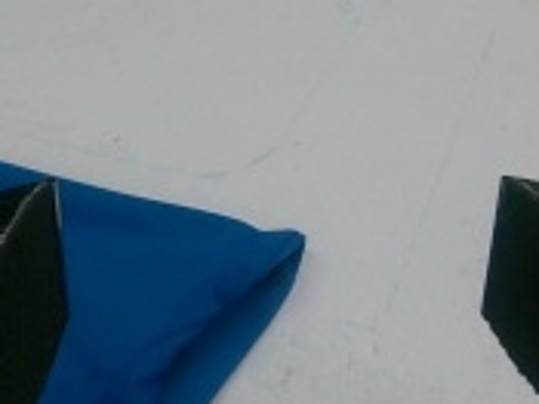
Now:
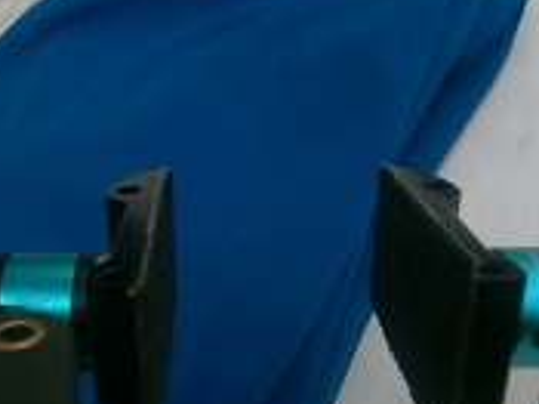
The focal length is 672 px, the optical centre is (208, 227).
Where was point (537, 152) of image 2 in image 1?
[296, 387]
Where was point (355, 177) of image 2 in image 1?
out of view
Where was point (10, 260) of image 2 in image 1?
on the gripper
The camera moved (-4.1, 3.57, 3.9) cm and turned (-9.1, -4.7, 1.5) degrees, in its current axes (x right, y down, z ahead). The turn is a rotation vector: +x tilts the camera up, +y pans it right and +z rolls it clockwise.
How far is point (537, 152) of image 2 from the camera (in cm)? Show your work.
In image 1: (296, 387)
Lens distortion: small
Without the rotation = (296, 387) rotated by (9.1, 4.7, -1.5) degrees = (353, 276)
Disparity in x = 353 - 537 = -184 px
Pixels from centre = 353 - 208 = 145 px
Depth = (focal length * move right - pixels from centre * move ahead) / disparity = (672 * (-4.1) - 145 * 3.9) / (-184) = (-2755.2 - 565.5) / (-184) = -3320.7 / (-184) = 18.0 cm
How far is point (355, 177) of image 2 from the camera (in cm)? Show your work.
In image 1: out of view, so can't triangulate
Estimated depth ≈ 17.7 cm
